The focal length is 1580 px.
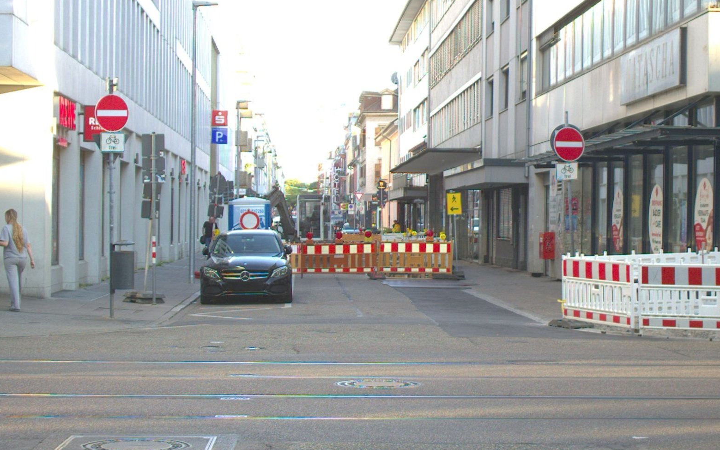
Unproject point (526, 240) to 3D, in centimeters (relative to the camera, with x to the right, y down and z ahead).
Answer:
(529, 48, 5014)

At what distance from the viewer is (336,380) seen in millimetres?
16087

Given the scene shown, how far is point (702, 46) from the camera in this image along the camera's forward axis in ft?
90.0

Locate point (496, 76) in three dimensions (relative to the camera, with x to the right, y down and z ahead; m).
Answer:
(5.01, -5.42, 58.26)

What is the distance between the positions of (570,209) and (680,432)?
2910 centimetres

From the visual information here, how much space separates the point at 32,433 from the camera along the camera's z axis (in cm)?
1167

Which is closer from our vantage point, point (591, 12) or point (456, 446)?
point (456, 446)

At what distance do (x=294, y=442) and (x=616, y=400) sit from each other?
4.03 m

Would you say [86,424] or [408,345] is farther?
[408,345]

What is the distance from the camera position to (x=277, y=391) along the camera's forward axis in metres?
14.9

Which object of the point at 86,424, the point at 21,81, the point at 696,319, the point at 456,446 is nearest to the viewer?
the point at 456,446

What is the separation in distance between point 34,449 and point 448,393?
16.0 ft

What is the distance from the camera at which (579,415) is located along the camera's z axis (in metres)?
13.2

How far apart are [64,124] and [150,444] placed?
18543mm

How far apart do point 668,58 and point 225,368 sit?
1514 centimetres

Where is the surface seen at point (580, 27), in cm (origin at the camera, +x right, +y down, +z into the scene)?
(574, -510, 4120)

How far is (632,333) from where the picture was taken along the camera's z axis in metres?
24.2

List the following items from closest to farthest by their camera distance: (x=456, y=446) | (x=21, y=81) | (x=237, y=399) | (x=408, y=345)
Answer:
(x=456, y=446)
(x=237, y=399)
(x=408, y=345)
(x=21, y=81)

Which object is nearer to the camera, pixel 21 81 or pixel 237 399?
pixel 237 399

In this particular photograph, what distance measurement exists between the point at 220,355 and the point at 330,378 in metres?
3.70

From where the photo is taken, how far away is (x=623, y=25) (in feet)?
116

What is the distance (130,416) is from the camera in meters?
12.9

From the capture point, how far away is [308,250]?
1789 inches
